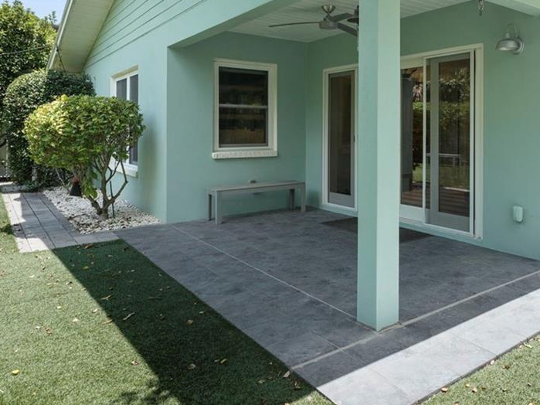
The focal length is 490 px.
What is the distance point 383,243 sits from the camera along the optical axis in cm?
351

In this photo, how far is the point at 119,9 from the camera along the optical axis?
9.88 meters

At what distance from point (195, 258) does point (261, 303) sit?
1.80 metres

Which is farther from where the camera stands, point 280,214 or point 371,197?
point 280,214

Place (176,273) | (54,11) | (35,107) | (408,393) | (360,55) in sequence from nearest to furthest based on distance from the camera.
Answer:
(408,393) < (360,55) < (176,273) < (35,107) < (54,11)

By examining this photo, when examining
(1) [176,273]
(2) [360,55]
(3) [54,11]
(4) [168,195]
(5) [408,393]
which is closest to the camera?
(5) [408,393]

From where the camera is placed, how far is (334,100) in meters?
8.24

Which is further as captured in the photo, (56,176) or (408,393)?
(56,176)

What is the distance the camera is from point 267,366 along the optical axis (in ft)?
11.1

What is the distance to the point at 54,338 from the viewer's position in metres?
4.19

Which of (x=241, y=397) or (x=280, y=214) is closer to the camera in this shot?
(x=241, y=397)

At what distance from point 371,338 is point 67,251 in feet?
14.9

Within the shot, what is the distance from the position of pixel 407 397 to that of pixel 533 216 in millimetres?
3178

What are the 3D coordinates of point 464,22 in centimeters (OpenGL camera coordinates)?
(239, 222, -548)

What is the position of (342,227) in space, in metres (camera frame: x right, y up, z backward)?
(1.12, -0.35, -7.19)

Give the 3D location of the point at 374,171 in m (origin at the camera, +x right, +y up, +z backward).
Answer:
(0.77, 0.22, -3.43)

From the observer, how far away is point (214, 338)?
3.87m

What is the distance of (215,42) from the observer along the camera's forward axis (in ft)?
26.0

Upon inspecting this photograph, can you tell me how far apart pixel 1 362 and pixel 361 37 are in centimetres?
328

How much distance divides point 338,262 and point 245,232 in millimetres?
2115

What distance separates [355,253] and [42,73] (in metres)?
9.76

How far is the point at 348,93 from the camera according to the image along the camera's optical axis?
8.04 metres

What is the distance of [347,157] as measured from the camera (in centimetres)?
819
